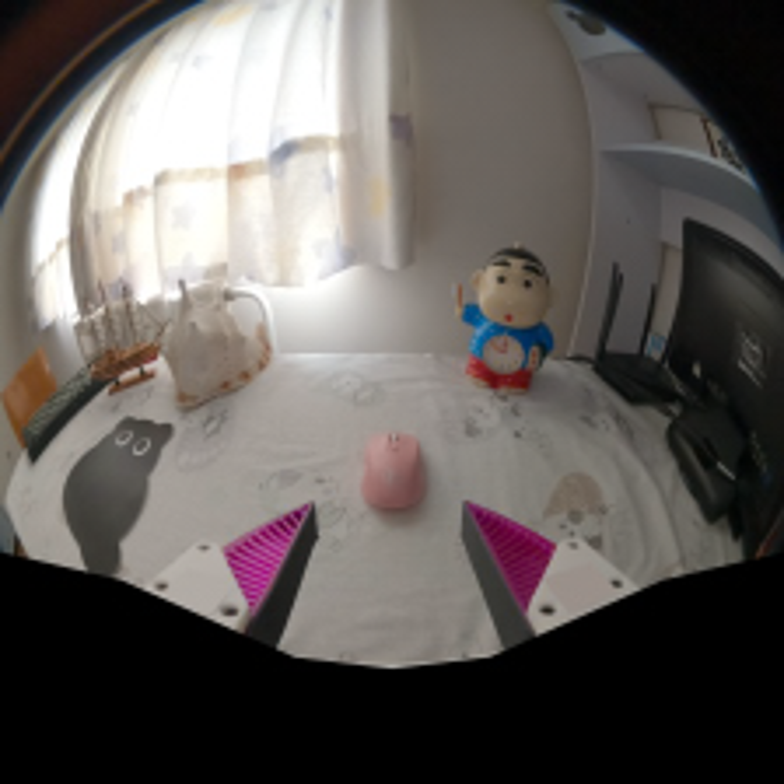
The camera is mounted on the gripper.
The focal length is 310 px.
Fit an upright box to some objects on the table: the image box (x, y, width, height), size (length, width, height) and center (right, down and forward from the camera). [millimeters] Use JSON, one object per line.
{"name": "pink computer mouse", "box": [360, 434, 67, 77], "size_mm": [77, 64, 35], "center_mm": [2, 87, 316]}

